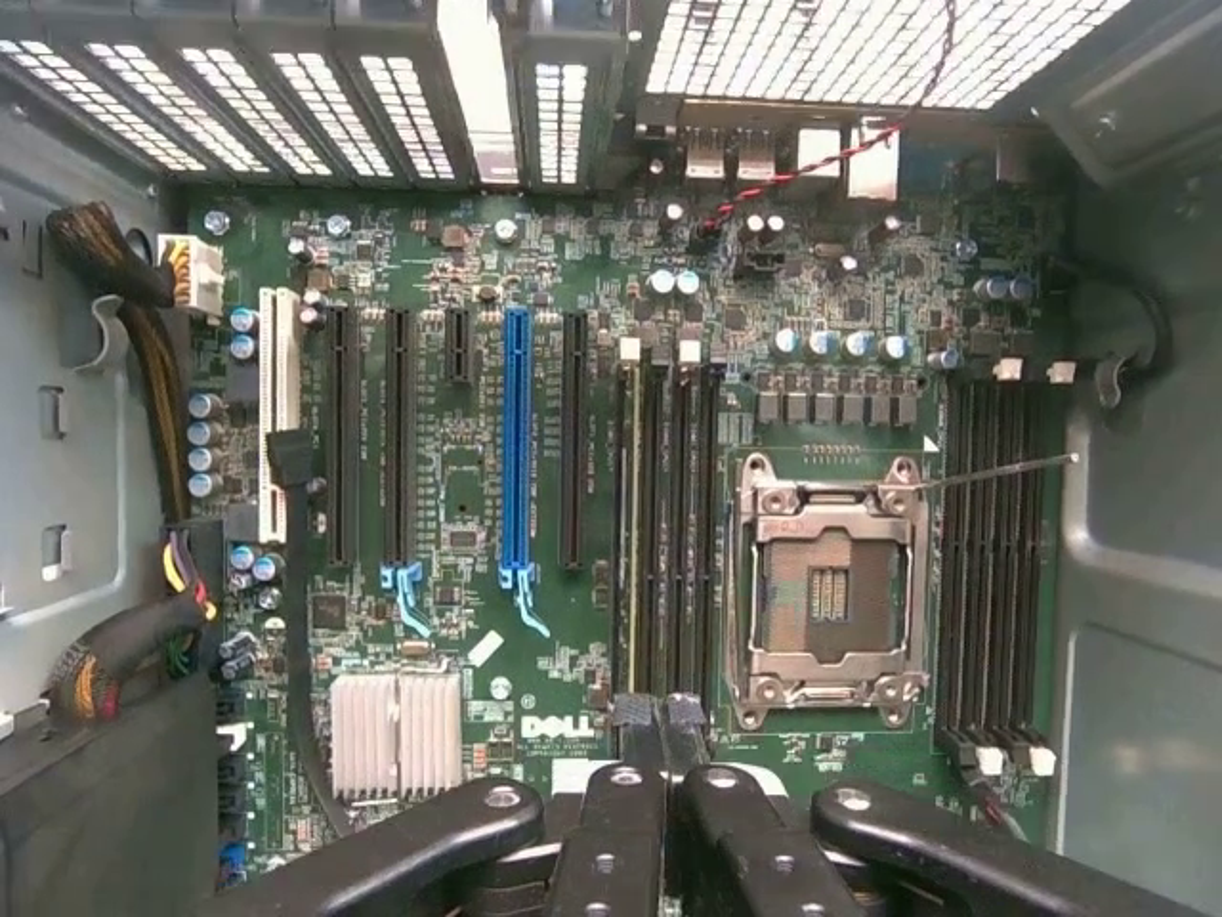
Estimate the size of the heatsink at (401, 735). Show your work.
Actual size ≈ 4.4 cm
Edges: (333, 737), (461, 734)
Size in the image = sqrt((461 - 333)^2 + (737 - 734)^2) = 128 px
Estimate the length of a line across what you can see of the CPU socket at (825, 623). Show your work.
Actual size ≈ 8.3 cm
Edges: (825, 482), (825, 707)
Size in the image = 707 - 482 = 225 px
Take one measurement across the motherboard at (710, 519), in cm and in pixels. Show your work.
Actual size ≈ 30.7 cm
Edges: (226, 531), (1056, 511)
Size in the image = sqrt((1056 - 226)^2 + (531 - 511)^2) = 830 px
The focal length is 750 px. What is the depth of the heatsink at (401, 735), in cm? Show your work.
Depth = focal length * actual size / size in the image = 750 * 4.4 / 128 = 25.8 cm
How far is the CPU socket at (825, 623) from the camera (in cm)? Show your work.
Depth = focal length * actual size / size in the image = 750 * 8.3 / 225 = 27.7 cm
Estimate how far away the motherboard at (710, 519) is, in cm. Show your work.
Depth = focal length * actual size / size in the image = 750 * 30.7 / 830 = 27.7 cm
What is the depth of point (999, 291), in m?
0.27
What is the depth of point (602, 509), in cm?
27.4
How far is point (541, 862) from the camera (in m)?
0.10
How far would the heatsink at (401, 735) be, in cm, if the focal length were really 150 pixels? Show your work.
Depth = focal length * actual size / size in the image = 150 * 4.4 / 128 = 5.2 cm
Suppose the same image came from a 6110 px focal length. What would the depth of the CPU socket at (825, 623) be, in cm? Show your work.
Depth = focal length * actual size / size in the image = 6110 * 8.3 / 225 = 225.4 cm
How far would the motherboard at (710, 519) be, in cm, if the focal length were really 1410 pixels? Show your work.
Depth = focal length * actual size / size in the image = 1410 * 30.7 / 830 = 52.2 cm
